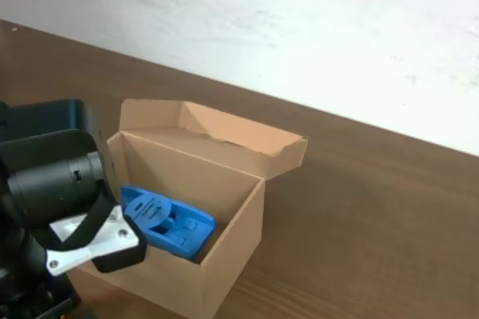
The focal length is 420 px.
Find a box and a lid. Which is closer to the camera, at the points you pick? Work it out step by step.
Box: at (202, 156), depth: about 48.3 cm
Lid: at (242, 144), depth: about 58.9 cm
Comparison: 48.3 < 58.9
Answer: box
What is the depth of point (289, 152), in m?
0.55
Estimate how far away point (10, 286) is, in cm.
28.6
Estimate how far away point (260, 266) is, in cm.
49.1
